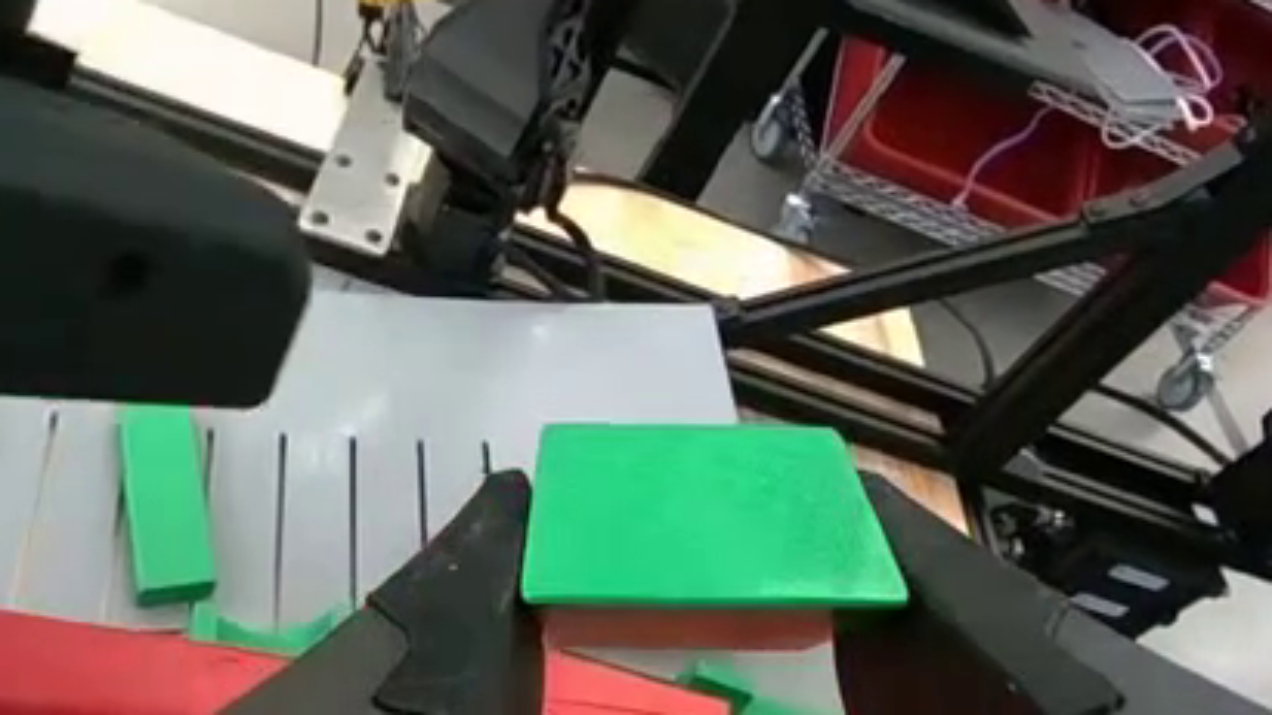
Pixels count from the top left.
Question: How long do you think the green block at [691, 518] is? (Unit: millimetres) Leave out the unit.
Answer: 31

